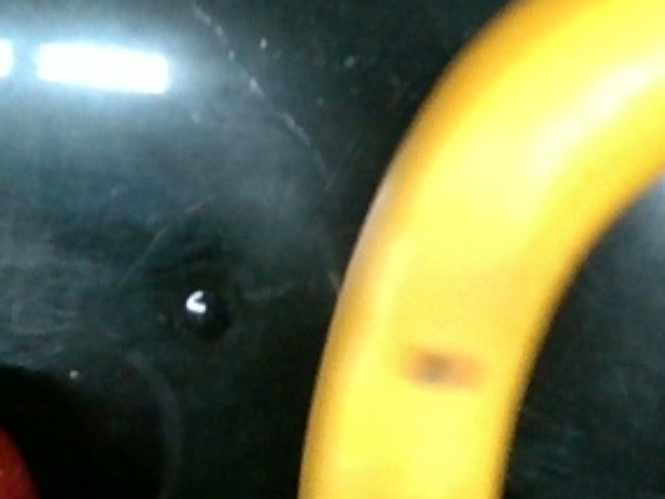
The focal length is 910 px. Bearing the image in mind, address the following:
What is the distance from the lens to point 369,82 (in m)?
0.178

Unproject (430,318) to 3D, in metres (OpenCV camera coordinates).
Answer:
(0.015, 0.010, 0.136)

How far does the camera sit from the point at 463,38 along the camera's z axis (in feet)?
0.574

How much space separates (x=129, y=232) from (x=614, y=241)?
9.6 cm

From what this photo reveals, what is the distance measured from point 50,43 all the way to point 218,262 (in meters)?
0.054

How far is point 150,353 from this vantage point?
18.7 cm

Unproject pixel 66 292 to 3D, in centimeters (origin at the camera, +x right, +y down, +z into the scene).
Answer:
(-5.3, 0.9, 18.9)

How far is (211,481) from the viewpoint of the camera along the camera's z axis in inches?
7.33

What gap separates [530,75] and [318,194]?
2.28 inches

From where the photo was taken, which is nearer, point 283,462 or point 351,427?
point 351,427

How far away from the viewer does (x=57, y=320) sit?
7.46 inches

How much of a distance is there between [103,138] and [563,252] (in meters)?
0.097

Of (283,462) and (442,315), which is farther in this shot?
(283,462)

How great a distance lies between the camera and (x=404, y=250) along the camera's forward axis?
13.6 centimetres

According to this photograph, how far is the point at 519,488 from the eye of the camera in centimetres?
17.7

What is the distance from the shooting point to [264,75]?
18.1 cm

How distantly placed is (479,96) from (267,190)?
5.9cm

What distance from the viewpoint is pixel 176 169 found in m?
0.185

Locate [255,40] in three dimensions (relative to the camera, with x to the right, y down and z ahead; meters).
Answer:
(-0.015, -0.041, 0.181)
